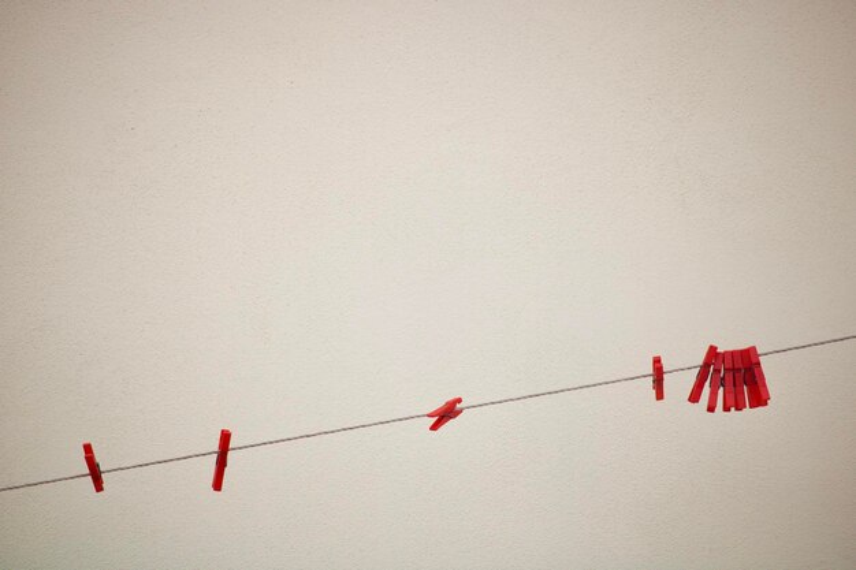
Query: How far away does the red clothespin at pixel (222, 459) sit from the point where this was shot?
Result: Roughly 70.6 centimetres.
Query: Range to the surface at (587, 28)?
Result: Close to 86.8 centimetres.
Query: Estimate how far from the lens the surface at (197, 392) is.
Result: Roughly 87.6 centimetres from the viewpoint.
